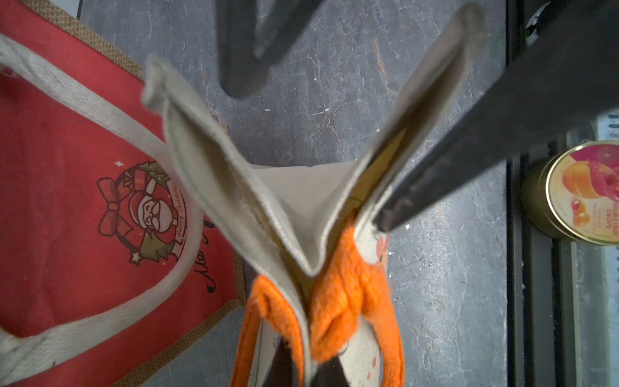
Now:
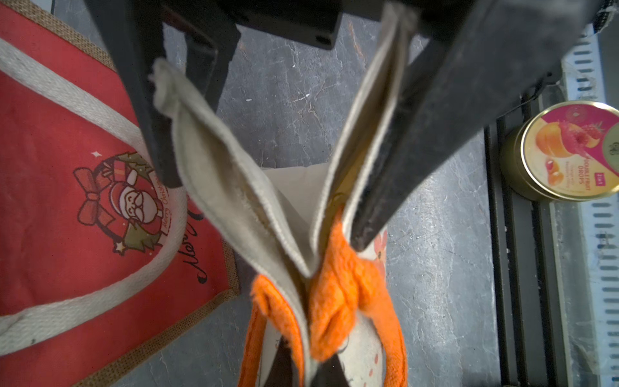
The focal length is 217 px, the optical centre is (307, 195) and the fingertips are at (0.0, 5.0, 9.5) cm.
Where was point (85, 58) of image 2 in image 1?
[115, 70]
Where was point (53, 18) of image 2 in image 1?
[88, 30]
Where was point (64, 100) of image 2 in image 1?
[94, 115]
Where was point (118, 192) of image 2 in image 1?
[137, 201]
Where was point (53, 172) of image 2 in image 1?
[78, 184]
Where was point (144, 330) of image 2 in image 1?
[156, 342]
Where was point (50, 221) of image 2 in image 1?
[73, 234]
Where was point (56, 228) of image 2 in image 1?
[78, 240]
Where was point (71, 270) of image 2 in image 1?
[90, 283]
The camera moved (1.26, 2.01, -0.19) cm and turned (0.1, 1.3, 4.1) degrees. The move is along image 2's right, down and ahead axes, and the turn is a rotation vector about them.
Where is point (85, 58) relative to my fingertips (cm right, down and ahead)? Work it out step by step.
Match in image 1: (115, 70)
Lens distortion: small
Corrected for the turn = (115, 70) rotated by (-0.1, -1.3, -4.1) degrees = (98, 82)
Shift in y = 82 - 58 = 24 px
Pixels from centre = 82 - 195 = -113 px
Depth = (focal length * move down - pixels from centre * move ahead) / shift = (217 * 2.01 - (-113) * (-0.19)) / 24 = (436.17 - 21.47) / 24 = 414.7 / 24 = 17.3 cm
Right of the camera: about -17.8 cm
Down from the camera: about -10.3 cm
Offset = (right, down, depth) - fingertips = (-17.8, -10.3, 17.3) - (0.0, 5.0, 9.5) = (-17.8, -15.3, 7.8) cm
If I closed now, would that point be between the fingertips? no
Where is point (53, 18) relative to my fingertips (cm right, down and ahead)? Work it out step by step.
Match in image 1: (88, 30)
Lens distortion: small
Corrected for the turn = (88, 30) rotated by (-0.1, -1.3, -4.1) degrees = (67, 43)
Shift in y = 43 - 18 = 25 px
Pixels from centre = 43 - 195 = -152 px
Depth = (focal length * move down - pixels from centre * move ahead) / shift = (217 * 2.01 - (-152) * (-0.19)) / 25 = (436.17 - 28.88) / 25 = 407.29 / 25 = 16.3 cm
Right of the camera: about -19.1 cm
Down from the camera: about -12.5 cm
Offset = (right, down, depth) - fingertips = (-19.1, -12.5, 16.3) - (0.0, 5.0, 9.5) = (-19.1, -17.5, 6.8) cm
If I closed now, would that point be between the fingertips? no
